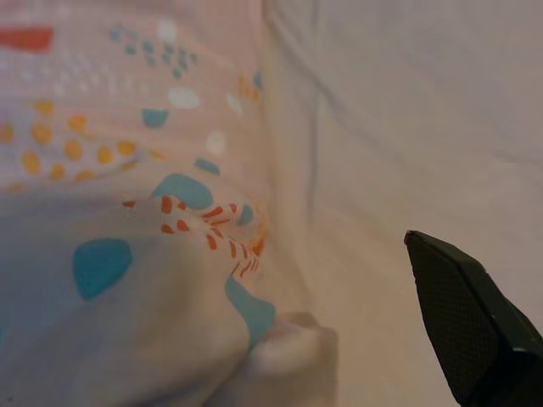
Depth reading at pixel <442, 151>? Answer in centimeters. About 38.3 centimeters from the camera.
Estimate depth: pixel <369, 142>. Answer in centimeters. Its depth is about 37.6 centimeters.
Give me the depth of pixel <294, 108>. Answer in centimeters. 38.7 centimeters.
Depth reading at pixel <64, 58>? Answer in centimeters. It's 19.2 centimeters away.
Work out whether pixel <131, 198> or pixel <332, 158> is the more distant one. That's pixel <332, 158>.
